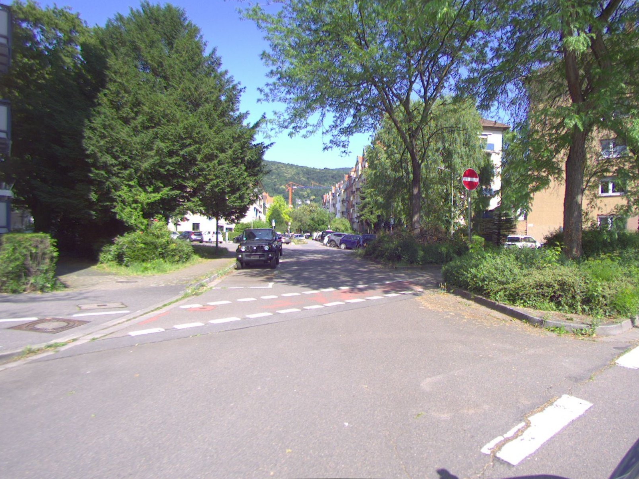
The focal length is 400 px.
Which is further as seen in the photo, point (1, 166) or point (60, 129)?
point (1, 166)

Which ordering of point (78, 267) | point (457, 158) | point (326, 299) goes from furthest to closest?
point (457, 158), point (78, 267), point (326, 299)

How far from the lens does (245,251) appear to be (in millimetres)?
16419

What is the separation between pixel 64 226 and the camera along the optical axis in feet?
82.4

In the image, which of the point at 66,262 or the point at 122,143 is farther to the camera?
the point at 66,262

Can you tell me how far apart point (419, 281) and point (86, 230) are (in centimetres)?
1776

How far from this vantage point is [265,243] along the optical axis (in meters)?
16.5

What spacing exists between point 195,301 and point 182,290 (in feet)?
5.13

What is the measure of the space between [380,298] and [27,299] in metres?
7.08

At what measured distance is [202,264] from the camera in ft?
55.7

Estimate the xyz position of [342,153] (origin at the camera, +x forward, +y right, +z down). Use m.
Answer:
(12.80, 0.74, -2.68)

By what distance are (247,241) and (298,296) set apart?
305 inches

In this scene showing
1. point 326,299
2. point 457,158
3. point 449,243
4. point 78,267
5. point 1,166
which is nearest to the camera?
point 326,299

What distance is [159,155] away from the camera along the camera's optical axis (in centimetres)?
1629

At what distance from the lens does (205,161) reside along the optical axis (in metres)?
17.4

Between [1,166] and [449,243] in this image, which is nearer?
[449,243]

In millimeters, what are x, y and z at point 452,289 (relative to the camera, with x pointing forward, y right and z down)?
(9716, 3323, 1203)

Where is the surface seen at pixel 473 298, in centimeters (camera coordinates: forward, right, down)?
(872, 344, 128)

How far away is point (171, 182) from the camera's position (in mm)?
17294

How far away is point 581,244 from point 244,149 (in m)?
14.7

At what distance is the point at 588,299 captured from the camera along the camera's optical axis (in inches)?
268

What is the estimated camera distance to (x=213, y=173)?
56.5 ft

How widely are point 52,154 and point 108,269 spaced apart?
6.75m
